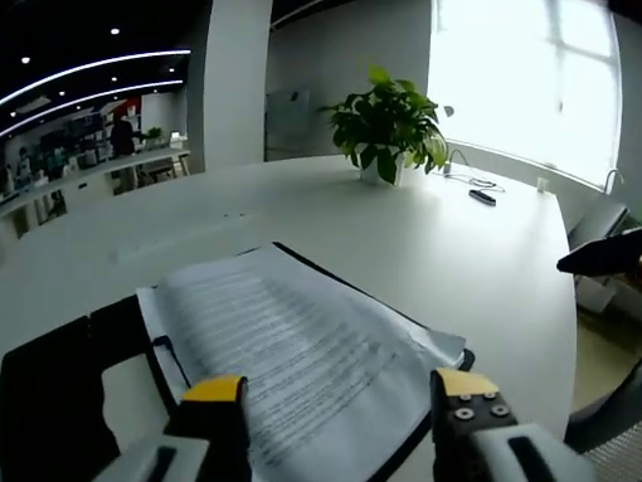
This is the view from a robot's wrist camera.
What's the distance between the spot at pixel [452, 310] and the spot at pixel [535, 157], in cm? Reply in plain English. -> 211 cm or so.
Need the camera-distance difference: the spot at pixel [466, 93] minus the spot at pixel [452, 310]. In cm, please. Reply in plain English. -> That's about 151 cm.
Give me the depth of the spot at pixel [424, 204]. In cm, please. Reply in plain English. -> 64 cm from the camera.
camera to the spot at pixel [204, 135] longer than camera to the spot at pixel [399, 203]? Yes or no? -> Yes.
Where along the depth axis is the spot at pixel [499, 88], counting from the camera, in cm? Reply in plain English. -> 155 cm or so.
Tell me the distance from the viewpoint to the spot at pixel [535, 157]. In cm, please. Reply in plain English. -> The depth is 151 cm.
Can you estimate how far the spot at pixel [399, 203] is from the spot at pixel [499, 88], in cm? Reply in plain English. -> It comes to 195 cm.
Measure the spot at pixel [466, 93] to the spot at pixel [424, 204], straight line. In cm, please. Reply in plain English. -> It's about 191 cm.
